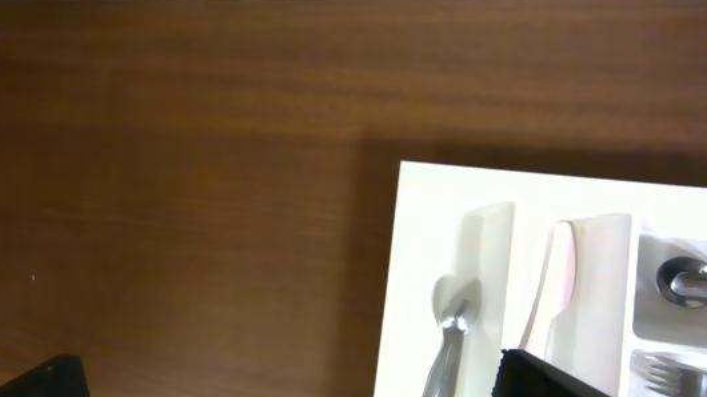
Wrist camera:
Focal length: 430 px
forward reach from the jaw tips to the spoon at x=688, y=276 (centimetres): 21.6
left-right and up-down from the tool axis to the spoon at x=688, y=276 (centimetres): 31.2 to the right / 11.6 down
